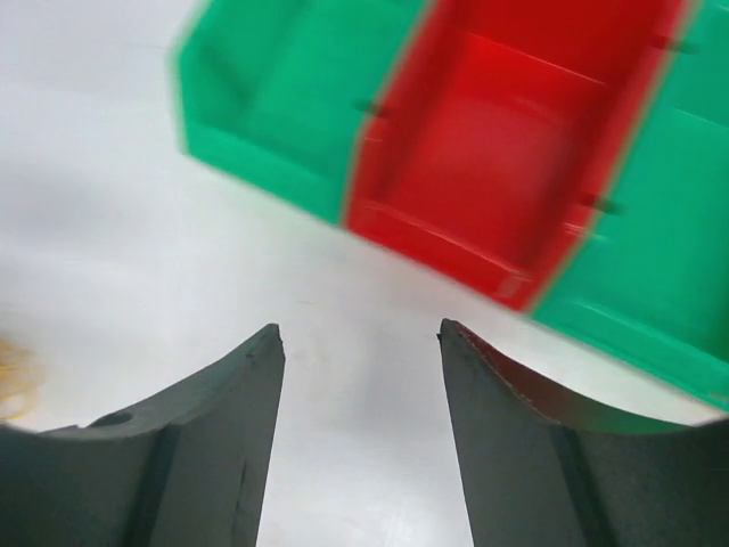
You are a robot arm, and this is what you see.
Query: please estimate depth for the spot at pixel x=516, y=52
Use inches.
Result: ~11.7 in
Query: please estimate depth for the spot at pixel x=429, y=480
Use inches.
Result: ~10.7 in
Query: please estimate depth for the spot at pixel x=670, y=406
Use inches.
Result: ~10.3 in
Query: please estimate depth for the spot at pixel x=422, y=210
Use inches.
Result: ~11.5 in
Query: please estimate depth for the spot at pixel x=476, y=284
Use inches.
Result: ~10.1 in
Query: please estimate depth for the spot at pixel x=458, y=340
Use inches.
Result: ~4.9 in
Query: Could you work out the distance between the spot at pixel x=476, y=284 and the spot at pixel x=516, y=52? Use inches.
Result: ~6.5 in
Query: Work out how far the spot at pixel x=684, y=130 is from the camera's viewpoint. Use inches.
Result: ~11.0 in
